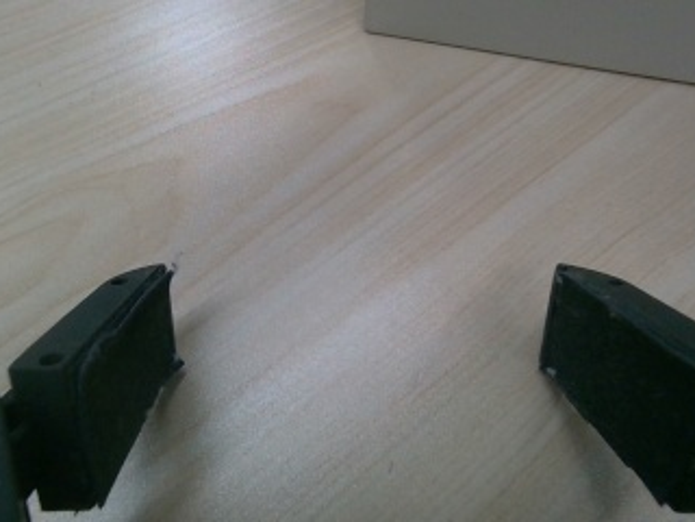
### How far does the pale wooden table at (307,185) lie from the point of view of this shot (cm)? Just the number.
13.0

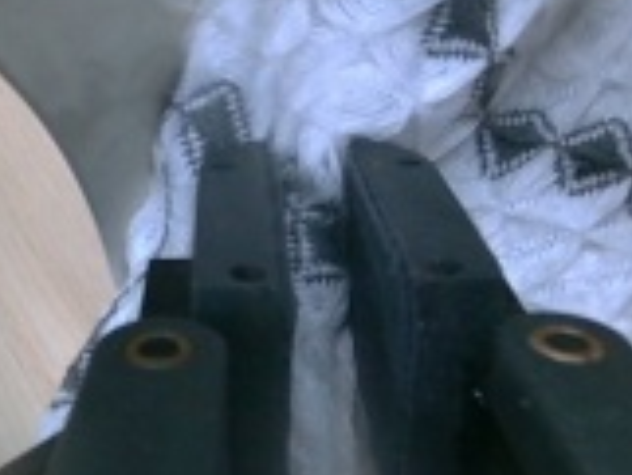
### How far does the white knitted cloth at (421,25) lie from the point of view of this shot (cm)? Just the number.
11.1

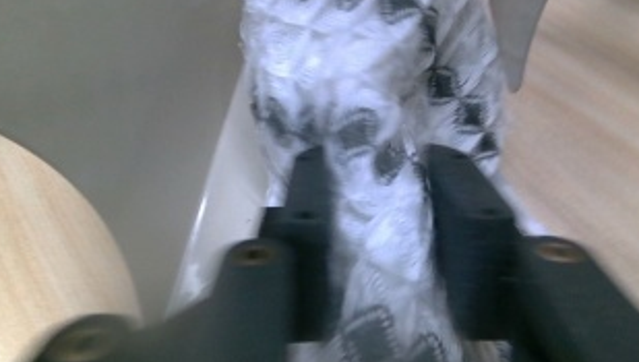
### How far does the spot at (63,100) lie from the point of view of this shot (cm)? Just the number.
8.9

